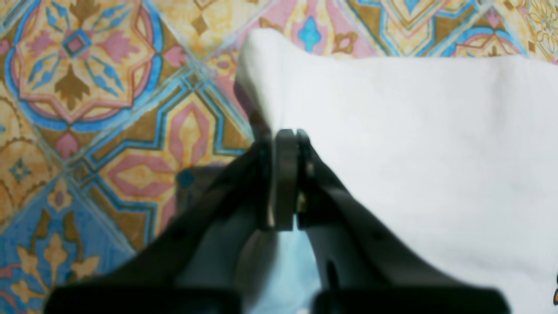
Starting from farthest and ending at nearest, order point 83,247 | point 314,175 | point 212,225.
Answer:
point 83,247
point 314,175
point 212,225

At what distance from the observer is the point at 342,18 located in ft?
0.469

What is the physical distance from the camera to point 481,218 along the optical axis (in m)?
0.140

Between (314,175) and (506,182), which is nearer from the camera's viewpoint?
(314,175)

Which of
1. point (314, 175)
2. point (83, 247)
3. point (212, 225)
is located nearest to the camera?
point (212, 225)

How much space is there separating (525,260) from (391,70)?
0.142 m

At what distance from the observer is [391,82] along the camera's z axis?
13.6cm

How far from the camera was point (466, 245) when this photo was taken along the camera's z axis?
5.45 inches

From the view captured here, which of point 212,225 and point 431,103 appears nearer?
point 212,225

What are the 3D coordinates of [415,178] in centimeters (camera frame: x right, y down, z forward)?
(7.6, 1.1, 13.7)

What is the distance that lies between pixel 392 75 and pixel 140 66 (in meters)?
0.143

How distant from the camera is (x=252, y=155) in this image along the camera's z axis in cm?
9.8

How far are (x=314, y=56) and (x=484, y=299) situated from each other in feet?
0.424

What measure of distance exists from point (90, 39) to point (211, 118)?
7.9cm

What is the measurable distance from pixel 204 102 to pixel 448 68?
148 millimetres

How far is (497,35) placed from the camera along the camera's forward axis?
0.154 meters

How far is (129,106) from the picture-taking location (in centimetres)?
12.9

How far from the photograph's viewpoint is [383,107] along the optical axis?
13.5cm

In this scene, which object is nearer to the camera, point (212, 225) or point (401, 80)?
point (212, 225)

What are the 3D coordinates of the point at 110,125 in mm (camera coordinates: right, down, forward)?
(-94, -19, 128)

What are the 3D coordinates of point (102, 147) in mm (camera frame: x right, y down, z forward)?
(-98, -7, 127)

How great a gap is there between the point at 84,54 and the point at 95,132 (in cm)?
4.3

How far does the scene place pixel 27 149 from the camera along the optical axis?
12.4cm
